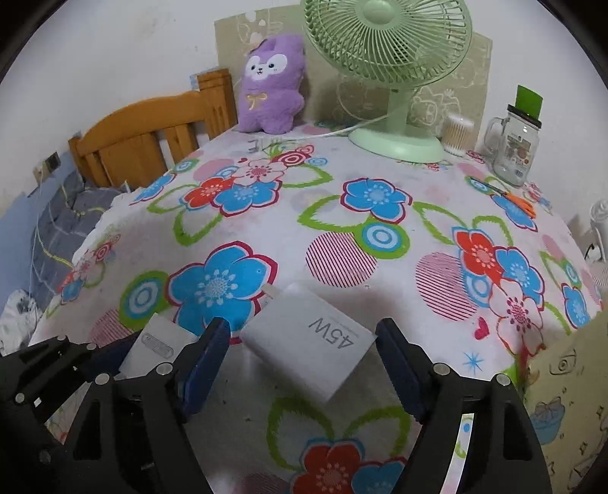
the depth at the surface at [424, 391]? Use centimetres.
6.3 cm
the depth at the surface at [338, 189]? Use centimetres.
24.1 cm
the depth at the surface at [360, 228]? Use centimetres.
19.6 cm
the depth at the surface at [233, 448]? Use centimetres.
8.9 cm
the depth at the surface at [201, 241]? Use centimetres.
19.5 cm
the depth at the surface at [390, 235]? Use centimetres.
19.0 cm
